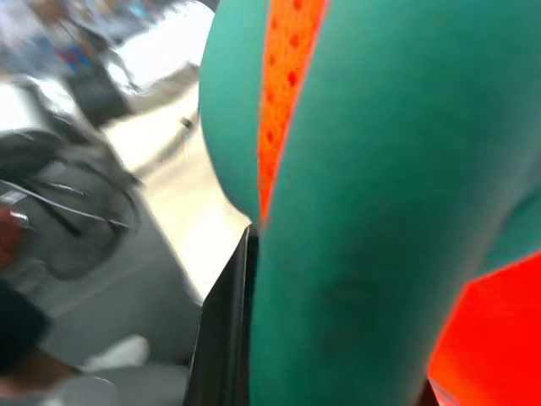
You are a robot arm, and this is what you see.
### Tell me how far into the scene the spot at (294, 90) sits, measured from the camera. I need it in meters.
About 0.063 m from the camera.

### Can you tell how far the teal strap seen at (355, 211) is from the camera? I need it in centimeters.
Around 5.3 cm.

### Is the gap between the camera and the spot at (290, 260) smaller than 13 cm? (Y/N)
Y

